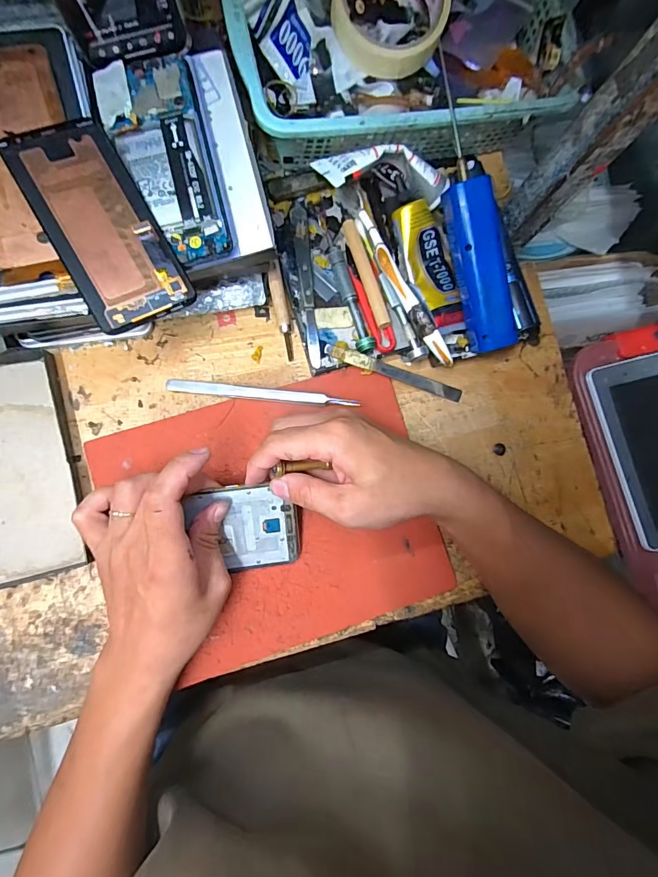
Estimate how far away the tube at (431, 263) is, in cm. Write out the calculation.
Edge pixels: (409, 202), (441, 327)
Real span across the view ≈ 11.3 cm
Apparent span = √((441 − 409)² + (327 − 202)²) = 129 px
Focal length ≈ 420 px
Depth = focal length × real span ÷ apparent span = 420 × 11.3 ÷ 129 = 36.8 cm
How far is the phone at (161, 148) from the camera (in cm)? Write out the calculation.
Edge pixels: (136, 61), (192, 266)
Real span across the view ≈ 15.0 cm
Apparent span = √((192 − 136)² + (266 − 61)²) = 213 px
Depth = focal length × real span ÷ apparent span = 420 × 15.0 ÷ 213 = 29.6 cm
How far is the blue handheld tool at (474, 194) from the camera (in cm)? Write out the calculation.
Edge pixels: (439, 45), (490, 352)
Real span across the view ≈ 24.7 cm
Apparent span = √((490 − 439)² + (352 − 45)²) = 311 px
Depth = focal length × real span ÷ apparent span = 420 × 24.7 ÷ 311 = 33.4 cm
